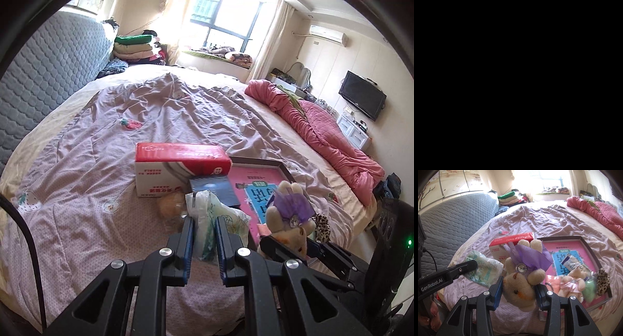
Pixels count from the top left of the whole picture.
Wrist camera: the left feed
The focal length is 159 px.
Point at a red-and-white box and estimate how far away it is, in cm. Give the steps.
Position in the image: (178, 165)
Edges: (135, 169), (230, 169)
Size in the image = 230 - 135 = 95 px
Real size ≈ 17.1 cm
Distance = focal length * real size / size in the image = 159 * 17.1 / 95 = 28.6 cm
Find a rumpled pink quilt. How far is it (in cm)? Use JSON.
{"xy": [323, 129], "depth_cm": 77.7}
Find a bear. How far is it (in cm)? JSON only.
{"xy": [287, 206], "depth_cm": 14.8}
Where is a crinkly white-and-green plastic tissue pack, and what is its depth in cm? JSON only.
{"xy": [207, 206], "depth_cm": 11.5}
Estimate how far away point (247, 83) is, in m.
2.63
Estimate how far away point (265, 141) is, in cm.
58.6
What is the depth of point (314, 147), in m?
0.76
